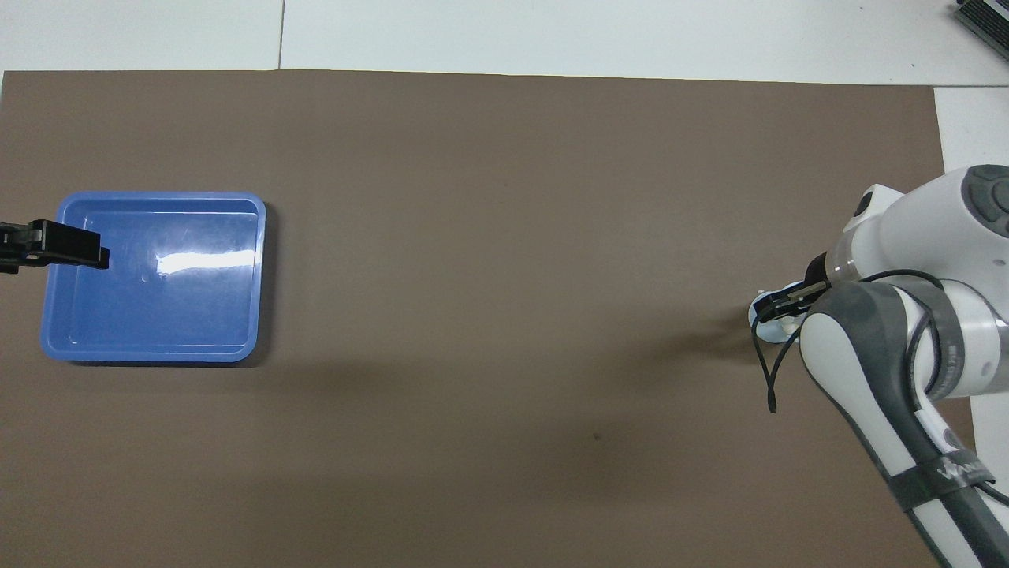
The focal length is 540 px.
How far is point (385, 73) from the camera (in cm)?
92.8
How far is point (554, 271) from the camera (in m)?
0.888
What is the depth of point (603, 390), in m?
0.860
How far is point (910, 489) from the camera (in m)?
0.383
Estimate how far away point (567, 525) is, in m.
0.824
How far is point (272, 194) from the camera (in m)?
0.894
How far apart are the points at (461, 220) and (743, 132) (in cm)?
50.8
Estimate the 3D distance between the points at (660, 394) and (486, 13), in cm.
71.6
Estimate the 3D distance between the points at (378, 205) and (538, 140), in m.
0.292
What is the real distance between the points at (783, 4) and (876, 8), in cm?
16.3
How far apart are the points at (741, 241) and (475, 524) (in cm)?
62.1
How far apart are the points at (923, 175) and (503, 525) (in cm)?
91.1
